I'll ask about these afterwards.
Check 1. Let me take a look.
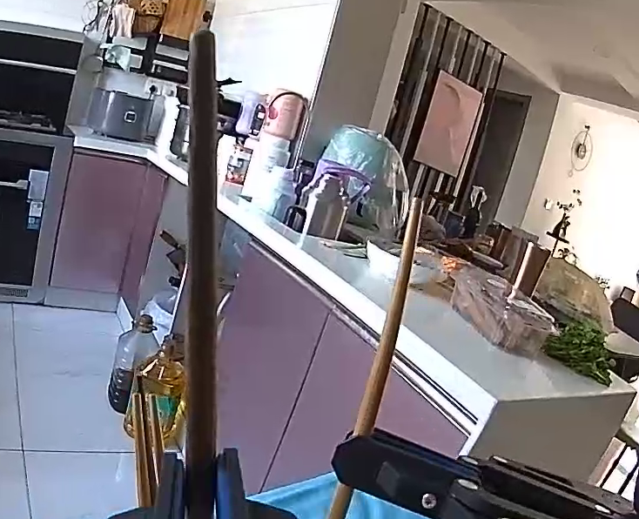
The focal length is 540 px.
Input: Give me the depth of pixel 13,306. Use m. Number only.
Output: 2.10
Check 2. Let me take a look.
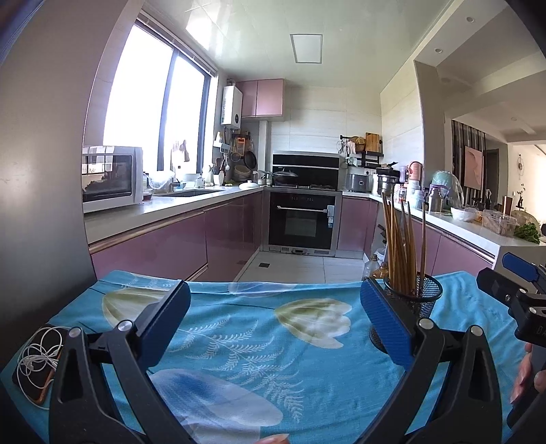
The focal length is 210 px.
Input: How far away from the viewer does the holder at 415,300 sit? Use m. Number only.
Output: 0.19
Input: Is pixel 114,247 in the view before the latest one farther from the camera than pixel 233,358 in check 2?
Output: yes
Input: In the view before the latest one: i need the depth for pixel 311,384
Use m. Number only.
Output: 1.09
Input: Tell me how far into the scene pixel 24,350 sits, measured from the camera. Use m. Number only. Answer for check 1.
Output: 1.81
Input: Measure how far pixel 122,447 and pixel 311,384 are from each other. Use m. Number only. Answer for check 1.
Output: 0.81
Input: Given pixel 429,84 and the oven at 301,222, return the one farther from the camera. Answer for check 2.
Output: oven at 301,222
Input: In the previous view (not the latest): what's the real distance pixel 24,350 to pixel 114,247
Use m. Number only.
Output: 0.67
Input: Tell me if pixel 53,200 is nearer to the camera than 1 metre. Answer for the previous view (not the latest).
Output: no
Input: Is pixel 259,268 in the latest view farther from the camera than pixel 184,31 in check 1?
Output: no
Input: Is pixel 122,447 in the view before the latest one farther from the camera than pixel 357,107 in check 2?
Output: no
